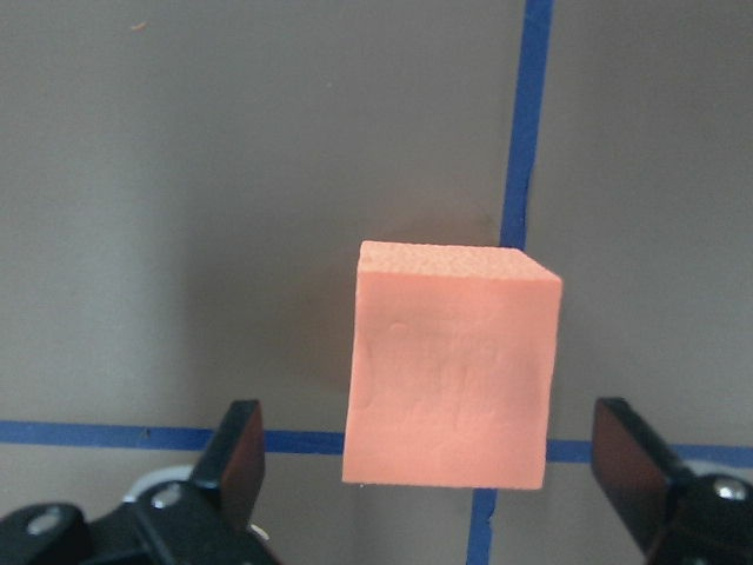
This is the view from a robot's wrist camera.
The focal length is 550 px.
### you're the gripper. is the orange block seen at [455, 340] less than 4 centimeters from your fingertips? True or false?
true

